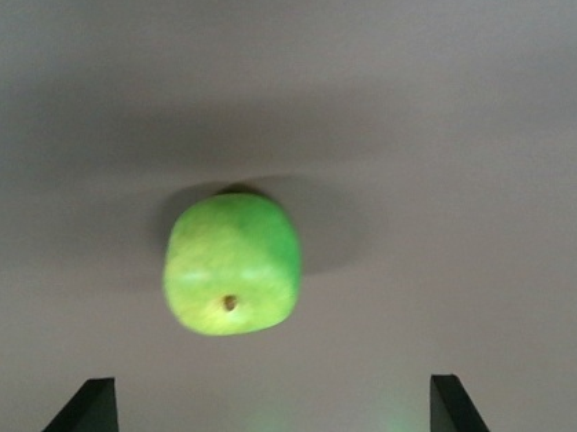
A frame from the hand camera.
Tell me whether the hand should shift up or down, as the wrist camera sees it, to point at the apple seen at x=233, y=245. up
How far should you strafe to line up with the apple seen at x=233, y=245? left 0.027 meters
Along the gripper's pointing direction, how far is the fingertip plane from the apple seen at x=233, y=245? about 0.115 meters
